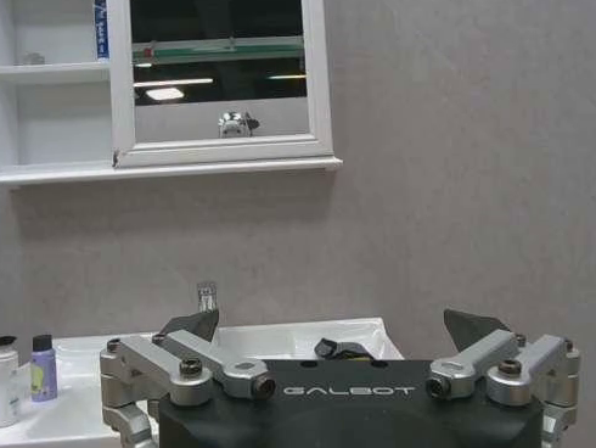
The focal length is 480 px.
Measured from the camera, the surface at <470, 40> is 115.4 centimeters away.
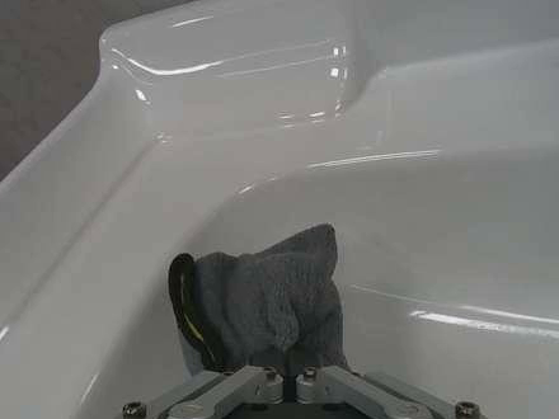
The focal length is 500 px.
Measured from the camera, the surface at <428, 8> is 32.5 centimeters away.
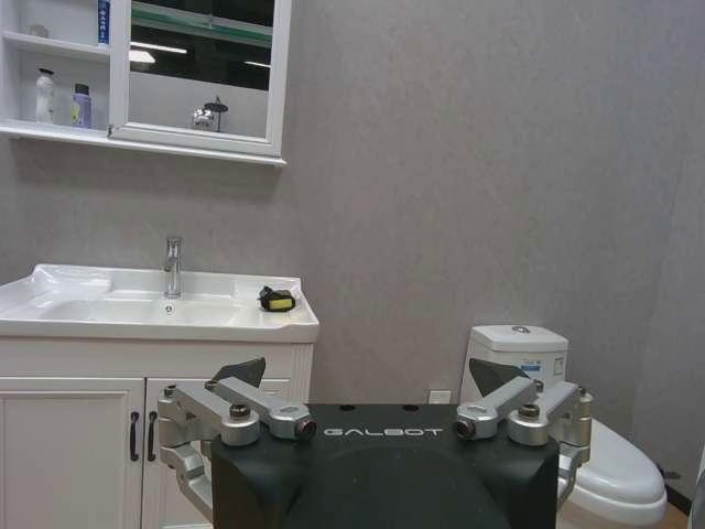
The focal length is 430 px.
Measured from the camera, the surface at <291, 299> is 128.5 centimeters away.
